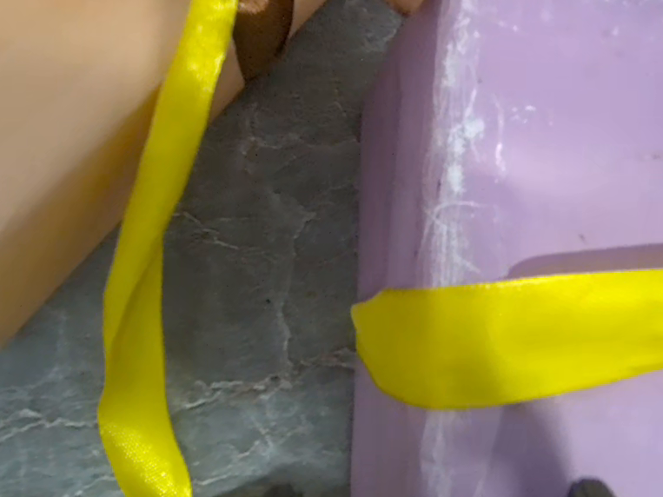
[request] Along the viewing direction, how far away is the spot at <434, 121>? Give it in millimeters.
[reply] The depth is 95 millimeters.
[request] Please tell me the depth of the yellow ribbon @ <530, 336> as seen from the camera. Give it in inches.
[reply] Roughly 3.5 inches.
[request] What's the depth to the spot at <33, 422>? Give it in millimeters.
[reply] Estimated at 159 millimeters.
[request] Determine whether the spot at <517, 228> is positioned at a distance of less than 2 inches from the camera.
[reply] no
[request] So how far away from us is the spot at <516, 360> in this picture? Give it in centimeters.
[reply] I'd estimate 8.8 centimeters.
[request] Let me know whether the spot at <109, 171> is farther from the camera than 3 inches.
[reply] yes
